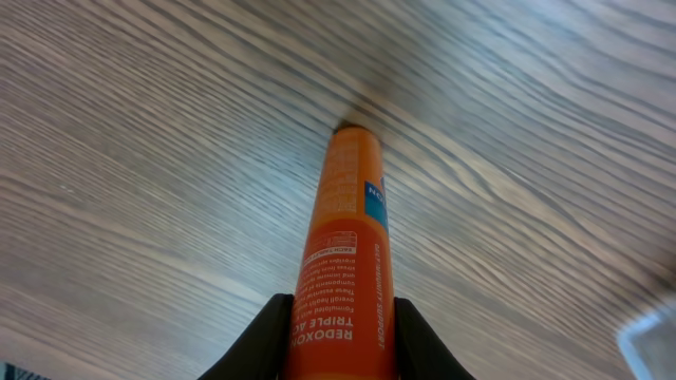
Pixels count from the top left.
The distance between the camera and the surface at [90, 210] comes out to 8.6 inches.
The estimated depth of the surface at [415, 243] from the camera is 7.9 inches.
The image puts the surface at [619, 242] at a depth of 7.2 inches.
Seen from the camera, the surface at [501, 135] lies at a depth of 6.3 inches.
